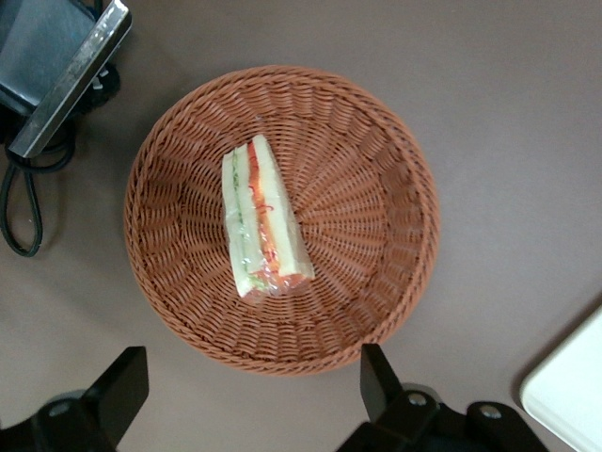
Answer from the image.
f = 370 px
Point 493,43 or point 182,414: which one is nearer the camera? point 493,43
From the camera, how far is point 239,224? approximately 29.5 cm
What depth does the camera see point 383,347 at? approximately 41.7 cm
